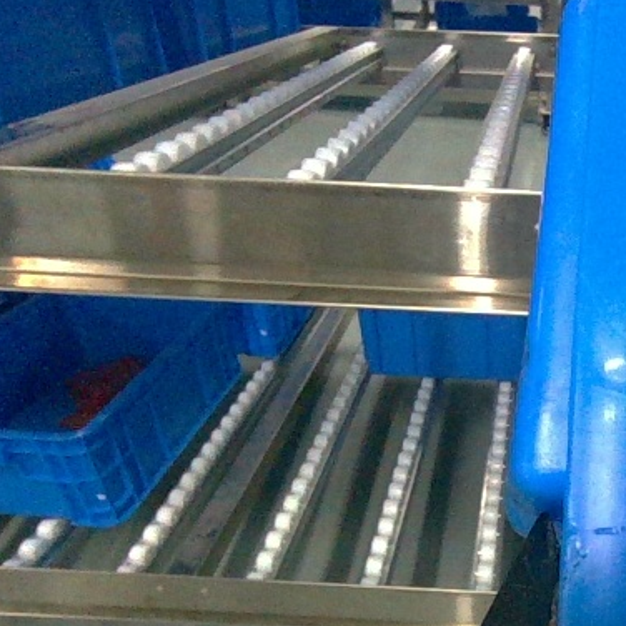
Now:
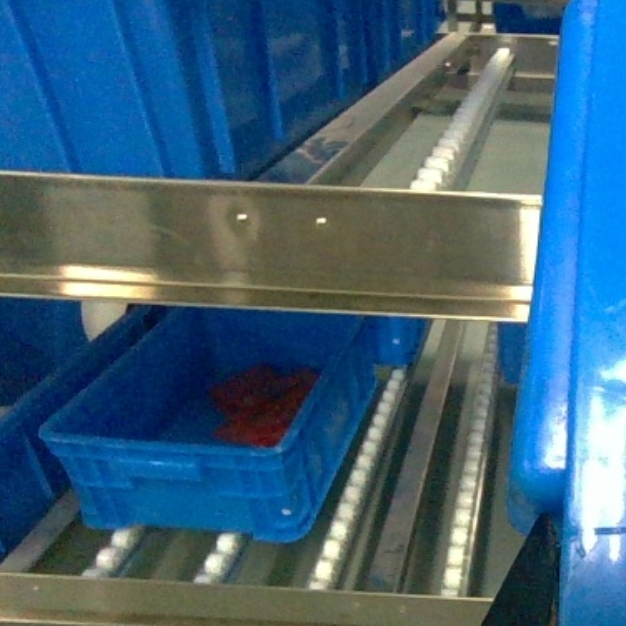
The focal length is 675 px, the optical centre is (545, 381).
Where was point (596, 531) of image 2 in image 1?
moved
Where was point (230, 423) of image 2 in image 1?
[78, 409]
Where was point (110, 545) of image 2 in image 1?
out of view
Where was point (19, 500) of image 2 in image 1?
out of view
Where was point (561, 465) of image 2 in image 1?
moved
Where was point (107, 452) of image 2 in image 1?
out of view
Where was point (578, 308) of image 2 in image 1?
moved
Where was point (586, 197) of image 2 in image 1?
moved
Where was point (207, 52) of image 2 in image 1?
out of view
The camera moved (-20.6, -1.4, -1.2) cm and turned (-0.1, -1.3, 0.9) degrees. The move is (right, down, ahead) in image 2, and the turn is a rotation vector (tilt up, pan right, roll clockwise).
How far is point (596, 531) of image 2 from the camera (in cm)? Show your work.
Same point in image 1: it moved, so can't triangulate
Depth ≈ 7.5 cm
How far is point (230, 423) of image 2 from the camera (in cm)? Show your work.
Same point in image 1: (78, 409)
Lens distortion: small
With the camera's turn undone = (78, 409) rotated by (0.1, 1.3, -0.9) degrees = (101, 415)
Parallax in x = 101 - 230 = -129 px
Pixels from centre = 101 - 545 = -444 px
Depth = (focal length × move right - pixels from centre × move ahead) / parallax = (675 × (-20.6) - (-444) × (-1.2)) / (-129) = (-13905 - 532.8) / (-129) = -14437.8 / (-129) = 111.9 cm
